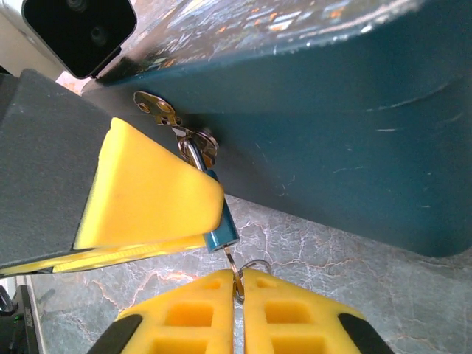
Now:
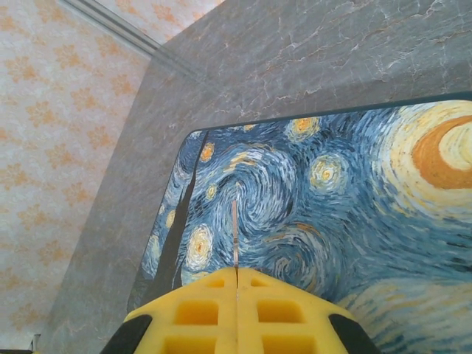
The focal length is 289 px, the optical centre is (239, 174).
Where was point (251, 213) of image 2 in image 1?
out of view
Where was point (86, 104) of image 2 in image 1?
out of view
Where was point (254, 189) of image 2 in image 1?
out of view
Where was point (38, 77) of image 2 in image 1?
out of view
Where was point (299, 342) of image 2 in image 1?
on the gripper
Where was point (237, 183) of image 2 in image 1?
out of view
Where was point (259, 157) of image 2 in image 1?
out of view
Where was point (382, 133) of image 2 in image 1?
out of view
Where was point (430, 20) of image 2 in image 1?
out of view
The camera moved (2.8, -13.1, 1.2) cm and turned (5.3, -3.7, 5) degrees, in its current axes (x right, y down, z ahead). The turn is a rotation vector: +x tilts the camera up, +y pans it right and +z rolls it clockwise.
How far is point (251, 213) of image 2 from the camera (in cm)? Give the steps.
Same point in image 1: out of view, so can't triangulate
Depth ≈ 12.1 cm
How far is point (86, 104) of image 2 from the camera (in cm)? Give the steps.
Same point in image 1: out of view, so can't triangulate
Depth ≈ 66.5 cm
